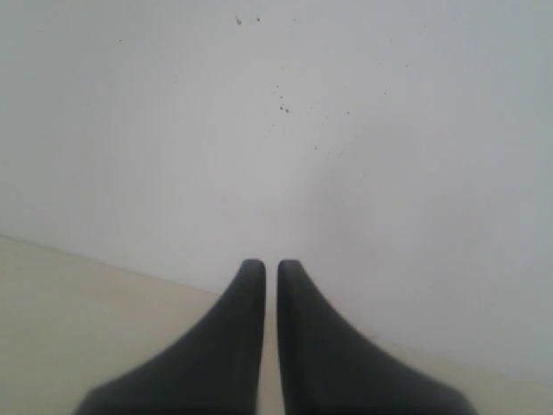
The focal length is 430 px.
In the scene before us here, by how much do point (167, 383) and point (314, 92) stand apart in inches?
22.88

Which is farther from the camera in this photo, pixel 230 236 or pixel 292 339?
pixel 230 236

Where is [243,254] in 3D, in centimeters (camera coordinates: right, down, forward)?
(-5.3, 7.3, 69.2)

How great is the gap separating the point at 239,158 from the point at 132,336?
275 mm

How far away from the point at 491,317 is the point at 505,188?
23.2 centimetres

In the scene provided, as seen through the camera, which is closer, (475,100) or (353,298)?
(475,100)

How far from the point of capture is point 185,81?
591 mm

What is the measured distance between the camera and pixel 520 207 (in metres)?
0.692

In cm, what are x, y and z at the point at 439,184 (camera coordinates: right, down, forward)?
(24.8, -3.6, 66.7)

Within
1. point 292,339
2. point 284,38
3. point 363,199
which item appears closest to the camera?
point 292,339

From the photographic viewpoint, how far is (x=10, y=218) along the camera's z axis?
64.6cm

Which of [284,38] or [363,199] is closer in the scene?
[284,38]

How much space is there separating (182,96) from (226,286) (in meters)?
0.306

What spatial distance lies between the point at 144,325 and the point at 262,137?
0.299 metres

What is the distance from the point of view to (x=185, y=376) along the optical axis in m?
0.062

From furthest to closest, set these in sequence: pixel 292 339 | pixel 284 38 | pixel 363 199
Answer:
pixel 363 199 → pixel 284 38 → pixel 292 339

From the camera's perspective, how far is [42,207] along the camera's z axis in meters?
0.643

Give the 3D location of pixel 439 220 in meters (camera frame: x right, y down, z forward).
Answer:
(0.255, 0.020, 0.689)

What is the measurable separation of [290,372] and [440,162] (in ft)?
2.027

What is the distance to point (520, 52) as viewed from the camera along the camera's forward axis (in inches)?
23.75

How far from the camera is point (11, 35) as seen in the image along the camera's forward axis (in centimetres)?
55.6

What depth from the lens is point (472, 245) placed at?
70.8cm

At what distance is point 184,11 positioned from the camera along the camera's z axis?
561 mm
